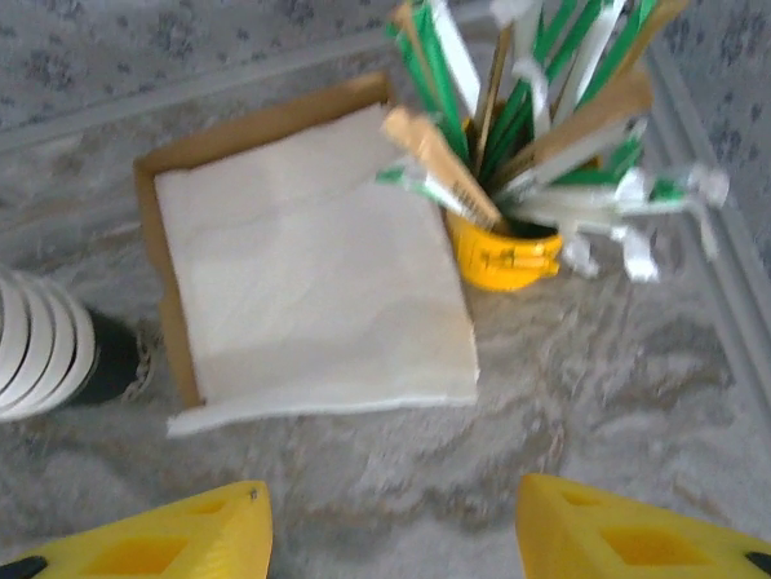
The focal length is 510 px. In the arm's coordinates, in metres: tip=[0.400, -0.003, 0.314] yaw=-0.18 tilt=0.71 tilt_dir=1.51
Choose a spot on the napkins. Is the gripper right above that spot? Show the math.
Napkins: pixel (315, 257)
Spot straight below the gripper: (434, 458)
Error right in the image: about -0.084 m
Error up in the image: about 0.152 m
Image right, in the arm's axes = (cos(yaw), sin(yaw)) = (cos(-0.18), sin(-0.18)) = (0.984, -0.179)
Image up, in the arm's axes = (-sin(yaw), cos(yaw)) = (0.179, 0.984)
Move = error right * image right + error up * image up = -0.084 * (0.984, -0.179) + 0.152 * (0.179, 0.984) = (-0.055, 0.165) m
New position = tip + move = (0.400, -0.003) + (-0.055, 0.165) = (0.345, 0.162) m
Distance to move = sqrt((-0.055)^2 + 0.165^2) = 0.174 m
Lined up (within 0.02 m)? 0.174 >= 0.02, so no
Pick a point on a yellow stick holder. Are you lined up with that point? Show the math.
Yellow stick holder: pixel (503, 252)
Spot straight below the gripper: (434, 458)
Error right in the image: about 0.051 m
Error up in the image: about 0.123 m
Image right, in the arm's axes = (cos(yaw), sin(yaw)) = (cos(-0.18), sin(-0.18)) = (0.984, -0.179)
Image up, in the arm's axes = (-sin(yaw), cos(yaw)) = (0.179, 0.984)
Move = error right * image right + error up * image up = 0.051 * (0.984, -0.179) + 0.123 * (0.179, 0.984) = (0.072, 0.112) m
New position = tip + move = (0.400, -0.003) + (0.072, 0.112) = (0.472, 0.109) m
Distance to move = sqrt(0.072^2 + 0.112^2) = 0.133 m
Lined up (within 0.02 m)? 0.133 >= 0.02, so no
